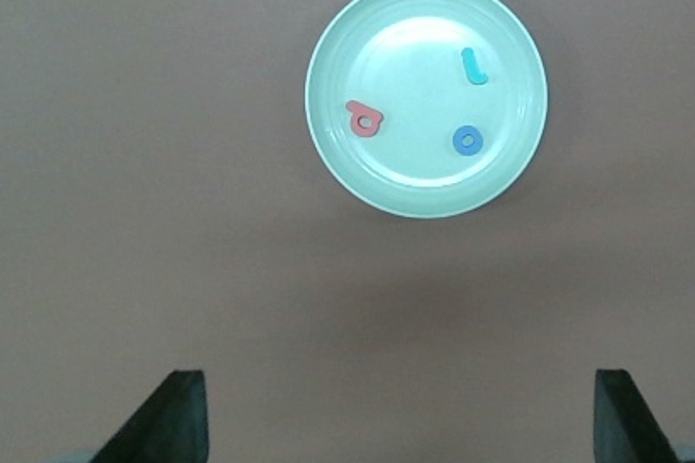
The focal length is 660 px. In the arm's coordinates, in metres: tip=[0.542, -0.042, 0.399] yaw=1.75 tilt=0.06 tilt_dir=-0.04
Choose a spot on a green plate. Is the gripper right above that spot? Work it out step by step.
Green plate: pixel (426, 99)
Going straight down, the gripper lands at: (439, 139)
Error right in the image ≈ -0.010 m
Error up in the image ≈ 0.034 m
Image right, in the arm's axes = (cos(yaw), sin(yaw)) = (cos(1.75), sin(1.75)) = (-0.178, 0.984)
Image up, in the arm's axes = (-sin(yaw), cos(yaw)) = (-0.984, -0.178)
Move = error right × image right + error up × image up = -0.010 × (-0.178, 0.984) + 0.034 × (-0.984, -0.178) = (-0.032, -0.016) m
New position = tip + move = (0.542, -0.042) + (-0.032, -0.016) = (0.510, -0.058) m
Distance to move = √((-0.032)² + (-0.016)²) = 0.036 m
Lined up (within 0.02 m)? 0.036 ≥ 0.02, so no
